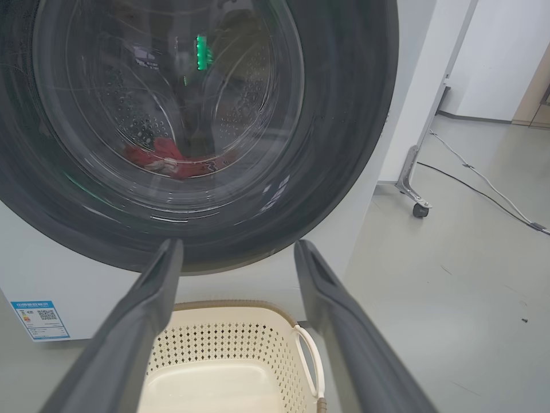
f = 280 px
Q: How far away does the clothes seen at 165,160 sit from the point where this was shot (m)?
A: 0.43
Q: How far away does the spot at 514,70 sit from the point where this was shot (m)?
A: 2.83
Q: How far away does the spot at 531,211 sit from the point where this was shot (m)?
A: 1.35
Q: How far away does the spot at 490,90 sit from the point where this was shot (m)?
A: 2.88
